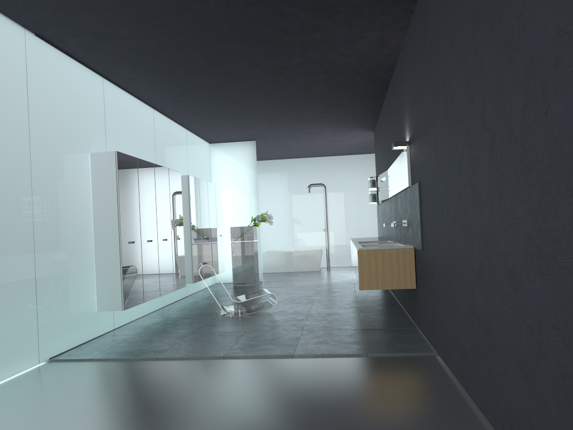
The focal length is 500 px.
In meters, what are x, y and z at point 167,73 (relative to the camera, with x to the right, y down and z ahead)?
(-1.78, -2.28, 7.40)

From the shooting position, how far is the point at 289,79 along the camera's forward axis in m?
7.99

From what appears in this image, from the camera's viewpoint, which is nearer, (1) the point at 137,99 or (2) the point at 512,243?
(2) the point at 512,243

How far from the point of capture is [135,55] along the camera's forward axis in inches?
260

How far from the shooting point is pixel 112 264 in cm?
689

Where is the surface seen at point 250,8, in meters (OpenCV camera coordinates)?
(-0.38, -2.35, 5.37)

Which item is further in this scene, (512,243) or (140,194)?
(140,194)

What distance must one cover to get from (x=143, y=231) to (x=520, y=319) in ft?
20.0

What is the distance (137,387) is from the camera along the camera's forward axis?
4605mm

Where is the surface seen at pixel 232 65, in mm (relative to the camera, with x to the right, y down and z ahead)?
(-782, -2325, 7187)

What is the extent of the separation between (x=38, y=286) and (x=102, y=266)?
1.30 metres

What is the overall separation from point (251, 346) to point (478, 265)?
326 centimetres

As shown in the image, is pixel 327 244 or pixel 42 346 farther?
pixel 327 244

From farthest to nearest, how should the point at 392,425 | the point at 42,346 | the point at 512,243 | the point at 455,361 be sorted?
the point at 42,346 → the point at 455,361 → the point at 392,425 → the point at 512,243

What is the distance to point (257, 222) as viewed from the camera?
12478mm

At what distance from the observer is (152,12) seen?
17.6 ft

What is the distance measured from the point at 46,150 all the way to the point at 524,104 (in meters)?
5.31

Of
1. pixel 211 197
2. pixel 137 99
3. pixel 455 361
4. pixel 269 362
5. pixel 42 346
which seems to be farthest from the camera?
pixel 211 197

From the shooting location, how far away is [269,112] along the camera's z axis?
1022 centimetres

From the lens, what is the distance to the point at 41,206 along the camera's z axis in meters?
5.75

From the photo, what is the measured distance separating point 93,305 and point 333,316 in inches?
138

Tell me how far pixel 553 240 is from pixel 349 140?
1201cm

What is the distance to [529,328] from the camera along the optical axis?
2.54 metres
